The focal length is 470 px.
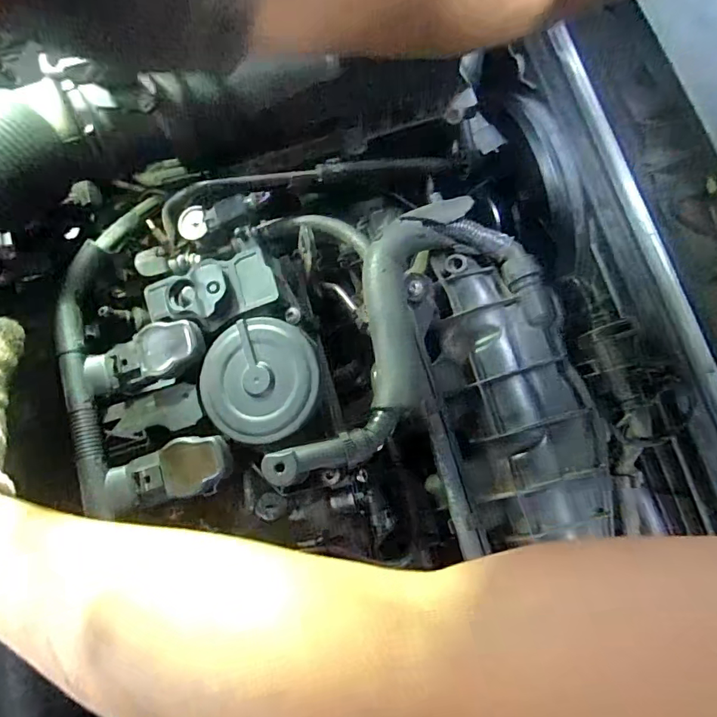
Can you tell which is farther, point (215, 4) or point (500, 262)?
point (500, 262)

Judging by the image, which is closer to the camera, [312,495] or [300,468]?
[300,468]

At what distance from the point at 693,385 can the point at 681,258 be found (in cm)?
13.1

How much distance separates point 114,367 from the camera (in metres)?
0.354

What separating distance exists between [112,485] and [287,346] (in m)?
0.166

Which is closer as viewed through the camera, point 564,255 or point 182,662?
point 182,662

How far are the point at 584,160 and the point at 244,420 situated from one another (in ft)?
1.530

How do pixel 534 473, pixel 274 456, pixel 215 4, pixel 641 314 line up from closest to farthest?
1. pixel 215 4
2. pixel 274 456
3. pixel 534 473
4. pixel 641 314

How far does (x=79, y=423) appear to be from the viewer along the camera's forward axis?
344 millimetres

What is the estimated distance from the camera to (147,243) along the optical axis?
407mm

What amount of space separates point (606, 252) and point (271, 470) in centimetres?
43.7

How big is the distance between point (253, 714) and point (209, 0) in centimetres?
25.6

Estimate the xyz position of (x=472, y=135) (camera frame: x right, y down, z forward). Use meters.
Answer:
(0.128, -0.250, 0.528)

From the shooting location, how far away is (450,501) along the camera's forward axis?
1.177 ft

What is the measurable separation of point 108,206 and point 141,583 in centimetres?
34.0

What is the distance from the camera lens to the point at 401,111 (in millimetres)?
442

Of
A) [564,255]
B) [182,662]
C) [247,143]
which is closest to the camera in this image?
[182,662]

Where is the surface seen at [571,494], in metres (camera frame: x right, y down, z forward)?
(0.162, 0.103, 0.358)

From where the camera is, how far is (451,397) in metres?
0.393

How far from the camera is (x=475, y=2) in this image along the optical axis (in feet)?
0.853

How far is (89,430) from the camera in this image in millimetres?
346

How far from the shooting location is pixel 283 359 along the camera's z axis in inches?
13.36

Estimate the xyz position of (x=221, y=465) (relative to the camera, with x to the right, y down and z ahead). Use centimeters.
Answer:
(-9.7, 7.6, 33.3)
